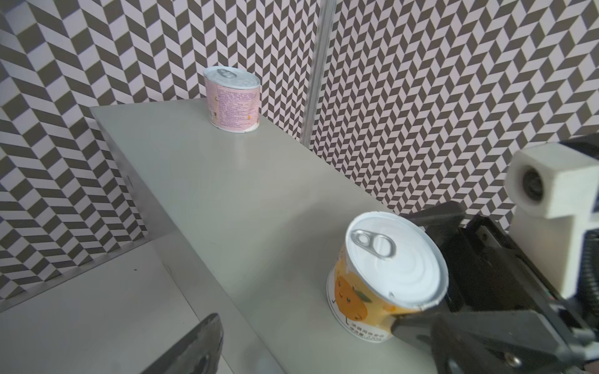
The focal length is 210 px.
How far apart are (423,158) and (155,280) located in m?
0.775

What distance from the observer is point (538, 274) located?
139 mm

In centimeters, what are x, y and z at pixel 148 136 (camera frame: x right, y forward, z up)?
(-21.7, 26.0, 7.8)

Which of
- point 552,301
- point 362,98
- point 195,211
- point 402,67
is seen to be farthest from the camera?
point 362,98

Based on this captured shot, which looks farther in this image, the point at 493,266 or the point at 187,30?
the point at 187,30

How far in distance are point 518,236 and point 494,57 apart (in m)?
0.523

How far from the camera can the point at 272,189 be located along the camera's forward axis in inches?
9.99

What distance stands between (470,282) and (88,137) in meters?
0.597

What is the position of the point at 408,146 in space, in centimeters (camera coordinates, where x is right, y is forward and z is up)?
(27.6, 66.2, 17.1)

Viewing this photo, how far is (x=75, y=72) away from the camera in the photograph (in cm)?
32.4

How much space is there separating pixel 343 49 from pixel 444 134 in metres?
0.389

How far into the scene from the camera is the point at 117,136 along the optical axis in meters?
0.245

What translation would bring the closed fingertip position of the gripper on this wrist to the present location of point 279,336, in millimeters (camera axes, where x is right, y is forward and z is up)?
(-30, 57, -39)

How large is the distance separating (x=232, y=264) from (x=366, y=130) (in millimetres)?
651

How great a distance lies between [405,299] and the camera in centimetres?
12.4

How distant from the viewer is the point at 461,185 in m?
0.621

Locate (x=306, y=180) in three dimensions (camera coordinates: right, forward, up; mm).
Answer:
(-20, 282, 29)

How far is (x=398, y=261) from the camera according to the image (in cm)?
14.0

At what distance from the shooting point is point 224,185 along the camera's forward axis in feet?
0.783

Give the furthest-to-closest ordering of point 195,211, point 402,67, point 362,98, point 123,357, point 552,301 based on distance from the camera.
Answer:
point 362,98
point 402,67
point 123,357
point 195,211
point 552,301

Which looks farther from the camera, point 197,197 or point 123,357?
point 123,357

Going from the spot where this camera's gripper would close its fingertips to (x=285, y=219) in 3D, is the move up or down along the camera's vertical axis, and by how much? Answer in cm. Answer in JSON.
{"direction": "up", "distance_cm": 3.4}

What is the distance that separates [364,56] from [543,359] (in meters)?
0.709

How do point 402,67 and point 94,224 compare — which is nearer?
point 94,224

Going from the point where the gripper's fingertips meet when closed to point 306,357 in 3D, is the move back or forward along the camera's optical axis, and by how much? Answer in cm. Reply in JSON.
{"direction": "forward", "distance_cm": 5.2}

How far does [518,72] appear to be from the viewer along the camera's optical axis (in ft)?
1.519

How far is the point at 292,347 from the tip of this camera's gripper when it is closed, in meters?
0.073
